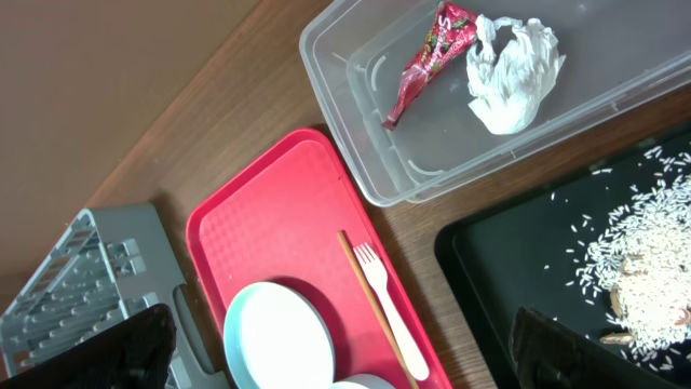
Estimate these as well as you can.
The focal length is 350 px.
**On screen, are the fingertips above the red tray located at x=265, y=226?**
no

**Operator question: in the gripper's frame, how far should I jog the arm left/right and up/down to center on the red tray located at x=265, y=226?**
left 11 cm; down 17 cm

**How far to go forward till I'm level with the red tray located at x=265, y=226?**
35 cm

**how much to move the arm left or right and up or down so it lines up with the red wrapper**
right 11 cm; up 7 cm

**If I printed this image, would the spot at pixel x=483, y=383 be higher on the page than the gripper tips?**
no

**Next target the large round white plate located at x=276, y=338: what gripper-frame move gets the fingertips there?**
left 9 cm; down 31 cm; forward 28 cm

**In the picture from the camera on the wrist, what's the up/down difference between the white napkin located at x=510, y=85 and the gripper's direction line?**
up 3 cm

